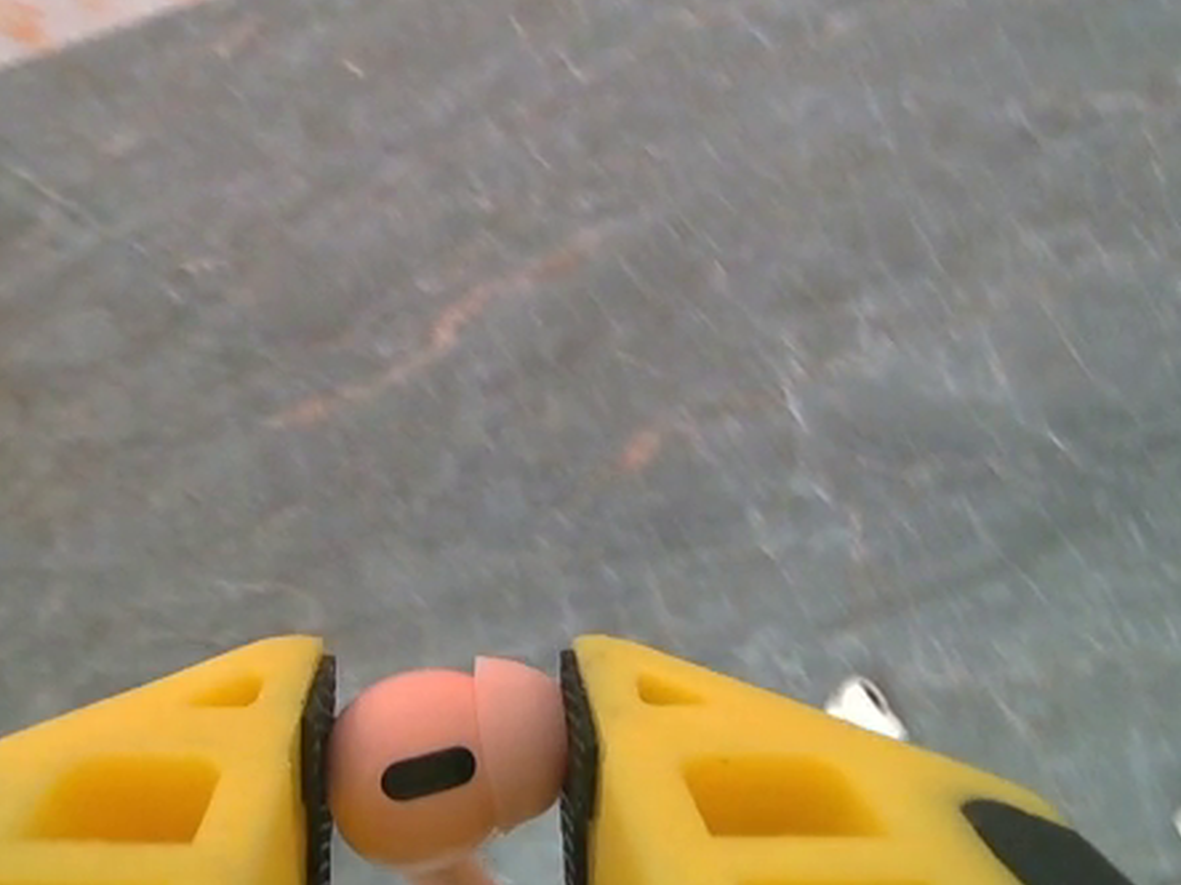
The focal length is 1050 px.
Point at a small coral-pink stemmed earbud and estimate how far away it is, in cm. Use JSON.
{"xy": [443, 758], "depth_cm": 8.6}
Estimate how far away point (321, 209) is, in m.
0.554
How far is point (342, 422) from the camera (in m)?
0.483
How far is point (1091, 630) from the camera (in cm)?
31.3
